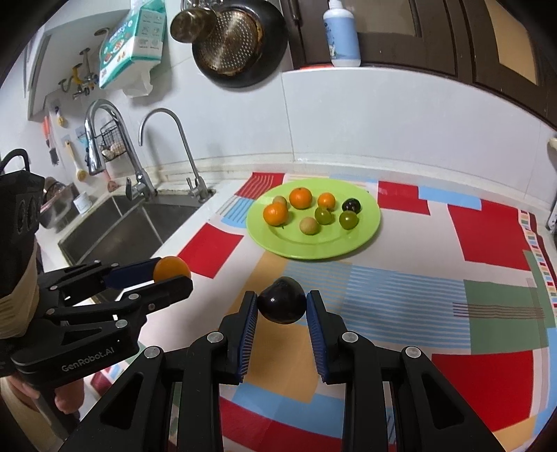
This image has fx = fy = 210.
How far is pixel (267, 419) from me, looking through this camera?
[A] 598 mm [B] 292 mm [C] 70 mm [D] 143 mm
D
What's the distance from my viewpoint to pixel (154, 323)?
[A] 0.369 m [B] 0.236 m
B
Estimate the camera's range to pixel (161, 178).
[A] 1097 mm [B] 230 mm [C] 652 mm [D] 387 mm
C
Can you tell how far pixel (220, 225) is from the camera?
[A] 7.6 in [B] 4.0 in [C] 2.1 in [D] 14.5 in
D
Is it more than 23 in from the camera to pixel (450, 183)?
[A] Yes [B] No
B
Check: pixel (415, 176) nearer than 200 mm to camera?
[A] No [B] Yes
A
